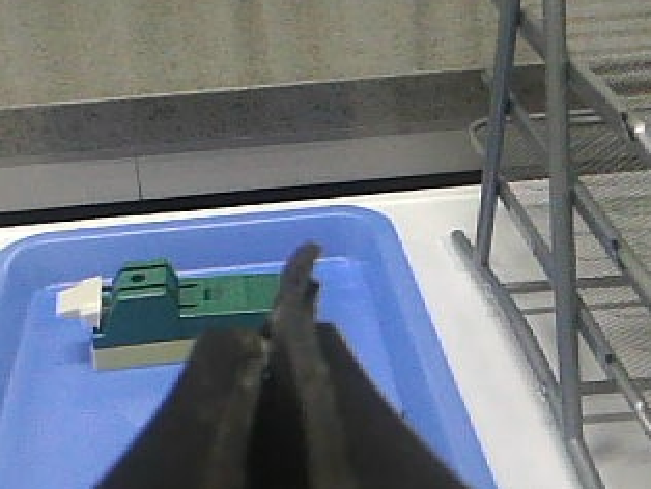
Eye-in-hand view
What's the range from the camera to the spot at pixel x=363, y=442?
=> approximately 86mm
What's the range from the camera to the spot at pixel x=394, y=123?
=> approximately 724mm
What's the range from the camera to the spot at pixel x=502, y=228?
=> approximately 681mm
